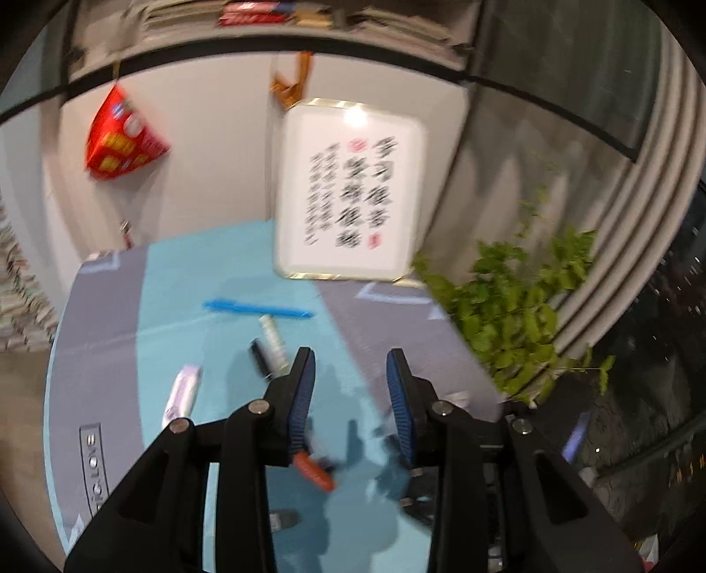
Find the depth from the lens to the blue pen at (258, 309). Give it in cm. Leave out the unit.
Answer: 31.5
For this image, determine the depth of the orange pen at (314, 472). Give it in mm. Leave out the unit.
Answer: 194
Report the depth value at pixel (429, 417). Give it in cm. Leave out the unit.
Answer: 7.6
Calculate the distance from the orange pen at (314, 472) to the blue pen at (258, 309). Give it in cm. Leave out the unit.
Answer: 19.9
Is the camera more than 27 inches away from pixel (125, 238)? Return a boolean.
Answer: False
